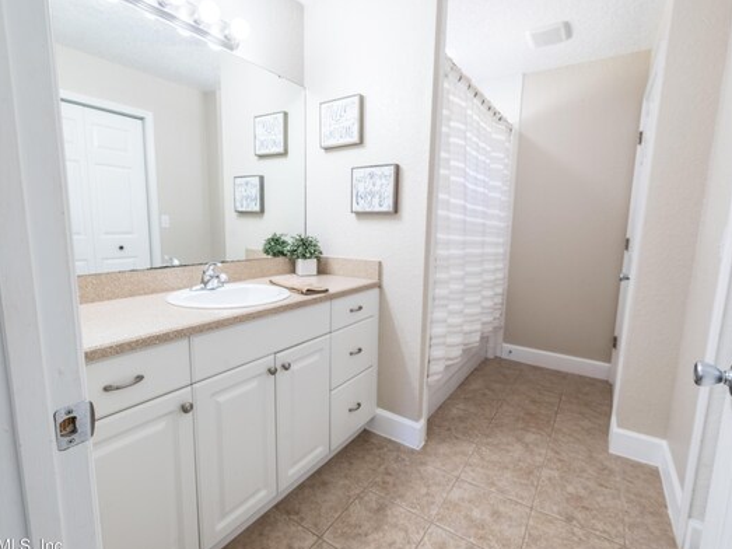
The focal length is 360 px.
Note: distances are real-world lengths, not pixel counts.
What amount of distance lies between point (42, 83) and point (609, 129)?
3.11 metres

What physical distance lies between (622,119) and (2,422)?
327 cm

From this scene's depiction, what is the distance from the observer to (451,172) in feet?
6.15

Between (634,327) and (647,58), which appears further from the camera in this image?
(647,58)

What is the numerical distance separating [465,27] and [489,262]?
1.48 meters

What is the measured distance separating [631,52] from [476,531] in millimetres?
3013

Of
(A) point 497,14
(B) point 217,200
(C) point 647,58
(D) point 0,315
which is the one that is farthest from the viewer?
(C) point 647,58

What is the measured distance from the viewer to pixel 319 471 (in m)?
1.68

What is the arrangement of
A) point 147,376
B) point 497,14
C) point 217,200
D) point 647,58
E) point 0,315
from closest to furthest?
point 0,315 → point 147,376 → point 217,200 → point 497,14 → point 647,58

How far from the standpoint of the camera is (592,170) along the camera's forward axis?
8.71 feet

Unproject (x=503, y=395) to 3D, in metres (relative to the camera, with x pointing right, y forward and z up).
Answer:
(0.93, 2.49, -0.82)

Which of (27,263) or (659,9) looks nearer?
(27,263)

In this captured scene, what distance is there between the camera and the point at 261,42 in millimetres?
1781

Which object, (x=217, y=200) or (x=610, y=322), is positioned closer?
(x=217, y=200)

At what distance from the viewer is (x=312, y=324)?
1470 mm

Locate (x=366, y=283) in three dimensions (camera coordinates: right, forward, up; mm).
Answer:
(-4, 1787, -45)

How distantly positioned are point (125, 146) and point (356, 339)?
4.09 ft

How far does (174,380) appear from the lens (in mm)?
993

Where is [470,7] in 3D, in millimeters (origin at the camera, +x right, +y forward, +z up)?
(574, 2003, 1468)

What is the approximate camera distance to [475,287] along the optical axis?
91.8 inches

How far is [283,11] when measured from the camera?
73.6 inches

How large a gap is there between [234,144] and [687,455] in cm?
233

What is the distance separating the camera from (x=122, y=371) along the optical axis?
88 centimetres
